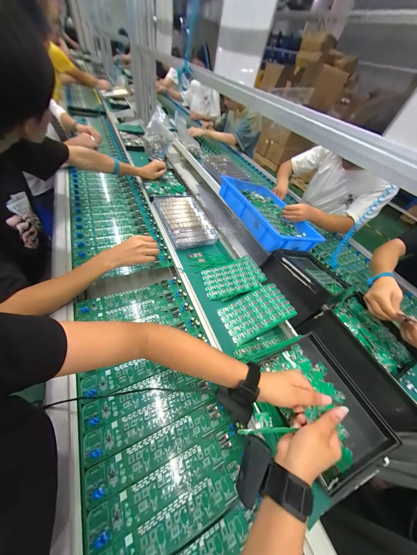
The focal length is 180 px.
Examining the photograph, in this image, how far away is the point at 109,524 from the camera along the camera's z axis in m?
0.269

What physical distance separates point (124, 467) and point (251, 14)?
1308 mm

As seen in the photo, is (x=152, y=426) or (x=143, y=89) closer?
(x=152, y=426)

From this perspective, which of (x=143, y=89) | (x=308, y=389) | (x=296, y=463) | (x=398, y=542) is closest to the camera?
(x=296, y=463)

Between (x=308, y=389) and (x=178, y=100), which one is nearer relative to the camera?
(x=308, y=389)

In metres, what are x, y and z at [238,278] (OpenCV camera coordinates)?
(0.095, 0.004, 0.564)

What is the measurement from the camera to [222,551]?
0.891 feet

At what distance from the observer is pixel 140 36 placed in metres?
1.026

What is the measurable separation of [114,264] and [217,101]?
6.654ft

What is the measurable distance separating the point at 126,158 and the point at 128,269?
0.936 meters

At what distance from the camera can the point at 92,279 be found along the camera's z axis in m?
0.447

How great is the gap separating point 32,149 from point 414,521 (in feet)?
5.094

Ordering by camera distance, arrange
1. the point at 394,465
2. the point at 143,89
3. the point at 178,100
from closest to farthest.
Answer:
the point at 394,465 → the point at 143,89 → the point at 178,100

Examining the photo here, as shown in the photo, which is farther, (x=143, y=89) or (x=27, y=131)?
(x=143, y=89)

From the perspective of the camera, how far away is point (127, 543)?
0.859 ft

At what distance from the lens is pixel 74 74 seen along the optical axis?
157.1 centimetres

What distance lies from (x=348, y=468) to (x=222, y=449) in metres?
0.231

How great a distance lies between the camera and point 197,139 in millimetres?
1357

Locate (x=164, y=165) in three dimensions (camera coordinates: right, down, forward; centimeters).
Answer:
(-20.2, -51.7, 83.3)

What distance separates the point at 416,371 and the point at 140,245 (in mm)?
829

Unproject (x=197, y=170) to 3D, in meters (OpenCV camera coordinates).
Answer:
(-0.073, -0.734, 1.232)

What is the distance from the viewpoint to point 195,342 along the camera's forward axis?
31.2 cm

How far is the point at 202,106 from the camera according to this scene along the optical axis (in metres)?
1.906
